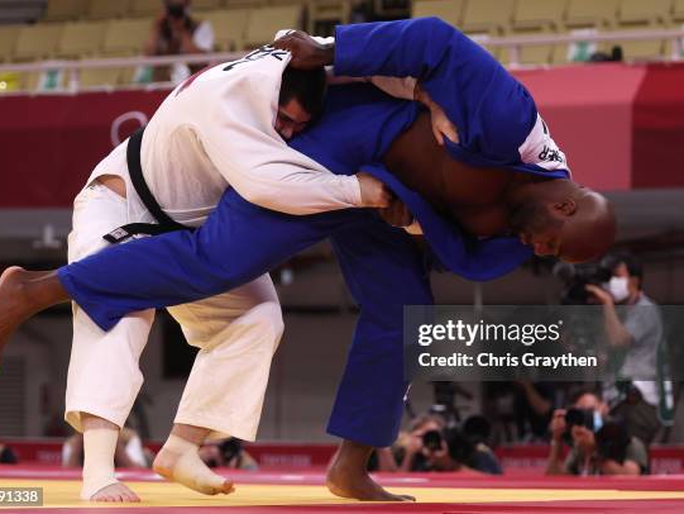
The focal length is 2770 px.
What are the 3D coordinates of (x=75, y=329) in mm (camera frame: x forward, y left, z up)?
(5690, 549, -150)

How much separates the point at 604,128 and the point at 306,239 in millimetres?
8568

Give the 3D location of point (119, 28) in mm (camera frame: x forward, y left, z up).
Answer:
(20464, 1647, 1689)

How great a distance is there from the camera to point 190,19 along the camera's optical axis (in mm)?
16935

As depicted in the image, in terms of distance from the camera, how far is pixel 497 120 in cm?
542

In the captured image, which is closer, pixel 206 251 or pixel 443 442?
pixel 206 251

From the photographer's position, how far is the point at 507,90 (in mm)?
5521

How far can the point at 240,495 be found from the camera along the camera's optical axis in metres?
6.19

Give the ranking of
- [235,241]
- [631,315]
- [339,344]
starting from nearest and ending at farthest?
[235,241]
[631,315]
[339,344]

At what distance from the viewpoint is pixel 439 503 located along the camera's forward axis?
5.65m

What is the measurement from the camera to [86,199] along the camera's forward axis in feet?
19.7

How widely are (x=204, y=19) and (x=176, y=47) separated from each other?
11.4ft

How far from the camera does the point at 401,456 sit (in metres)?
12.6

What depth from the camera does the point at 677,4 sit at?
56.4 feet

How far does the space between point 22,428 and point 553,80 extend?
25.3ft

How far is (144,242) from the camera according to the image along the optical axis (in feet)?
18.5

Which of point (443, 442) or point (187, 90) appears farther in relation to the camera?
point (443, 442)

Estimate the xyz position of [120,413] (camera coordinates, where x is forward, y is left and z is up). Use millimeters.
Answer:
(5592, 448, -316)

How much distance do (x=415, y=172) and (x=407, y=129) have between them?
95mm

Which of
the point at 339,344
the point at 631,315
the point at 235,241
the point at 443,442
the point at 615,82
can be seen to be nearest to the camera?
the point at 235,241

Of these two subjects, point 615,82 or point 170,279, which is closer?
point 170,279

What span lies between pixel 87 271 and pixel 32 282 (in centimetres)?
14

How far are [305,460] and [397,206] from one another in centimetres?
1056
